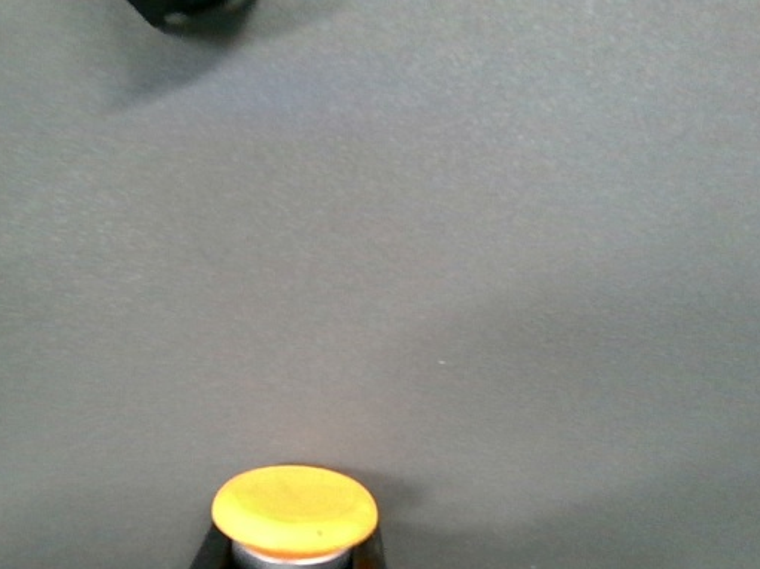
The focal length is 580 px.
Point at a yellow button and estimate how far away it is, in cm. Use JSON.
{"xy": [289, 511], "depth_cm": 13.4}
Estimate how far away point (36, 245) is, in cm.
15.3
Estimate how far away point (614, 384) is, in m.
0.151
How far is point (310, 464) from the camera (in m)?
0.157
